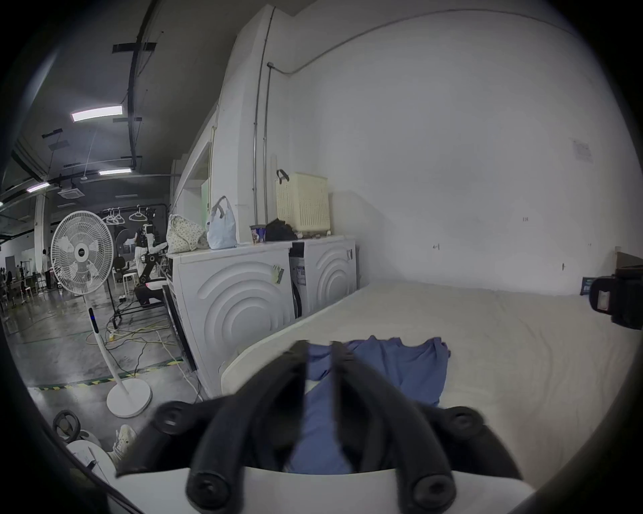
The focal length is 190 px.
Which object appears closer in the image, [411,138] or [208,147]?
[411,138]

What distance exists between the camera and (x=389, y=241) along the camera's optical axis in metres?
1.378

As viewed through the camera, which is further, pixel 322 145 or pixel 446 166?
pixel 322 145

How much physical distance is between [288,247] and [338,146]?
3.864 feet

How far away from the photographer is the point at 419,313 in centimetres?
73.8

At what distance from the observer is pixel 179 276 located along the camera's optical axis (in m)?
0.551

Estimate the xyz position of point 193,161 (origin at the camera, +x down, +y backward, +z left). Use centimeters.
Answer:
(-192.0, -289.2, 254.0)

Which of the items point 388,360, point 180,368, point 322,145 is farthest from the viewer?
point 322,145

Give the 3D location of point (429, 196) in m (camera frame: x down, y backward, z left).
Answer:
(-0.418, -1.128, -0.731)

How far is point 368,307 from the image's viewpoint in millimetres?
865

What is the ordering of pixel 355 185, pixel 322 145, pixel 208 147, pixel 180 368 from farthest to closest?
1. pixel 208 147
2. pixel 322 145
3. pixel 355 185
4. pixel 180 368

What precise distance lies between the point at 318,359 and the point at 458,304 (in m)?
0.716

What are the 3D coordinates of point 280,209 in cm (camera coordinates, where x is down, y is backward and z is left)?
(-37.3, -142.1, 32.1)

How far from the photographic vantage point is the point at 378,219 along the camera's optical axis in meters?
1.417

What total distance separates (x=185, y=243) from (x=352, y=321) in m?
0.897

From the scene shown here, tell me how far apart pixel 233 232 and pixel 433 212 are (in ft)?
4.009

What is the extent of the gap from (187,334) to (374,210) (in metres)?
1.424

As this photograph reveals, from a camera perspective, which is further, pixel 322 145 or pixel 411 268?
pixel 322 145

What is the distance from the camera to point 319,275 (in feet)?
3.664

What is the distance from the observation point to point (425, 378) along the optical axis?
36.1cm

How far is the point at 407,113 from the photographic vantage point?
1079 mm

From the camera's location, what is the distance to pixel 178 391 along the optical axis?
768 millimetres

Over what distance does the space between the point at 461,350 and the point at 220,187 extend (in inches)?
94.58
